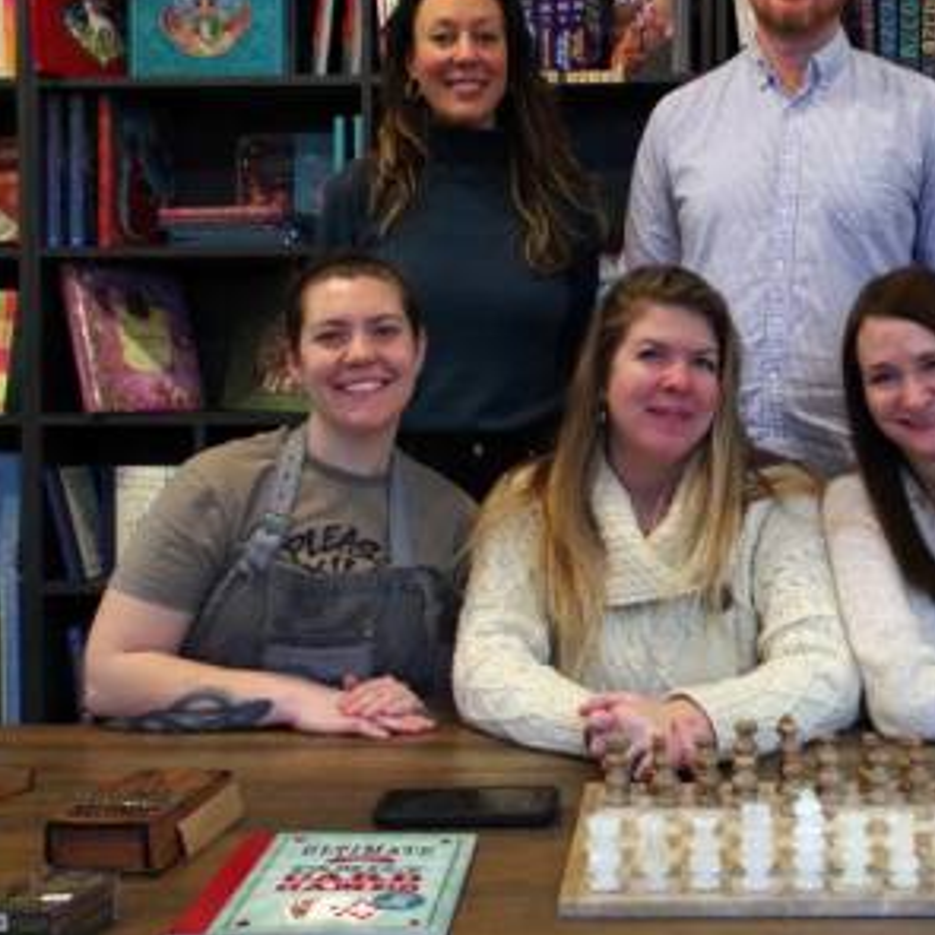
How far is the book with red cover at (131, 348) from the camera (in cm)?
334.6
